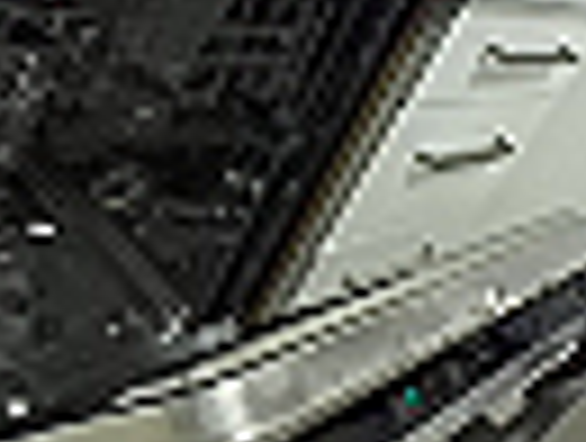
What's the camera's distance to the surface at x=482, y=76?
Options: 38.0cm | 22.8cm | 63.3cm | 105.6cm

105.6cm

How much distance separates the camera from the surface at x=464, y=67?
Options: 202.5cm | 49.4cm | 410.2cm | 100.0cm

100.0cm

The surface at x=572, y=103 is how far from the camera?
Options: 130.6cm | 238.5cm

130.6cm

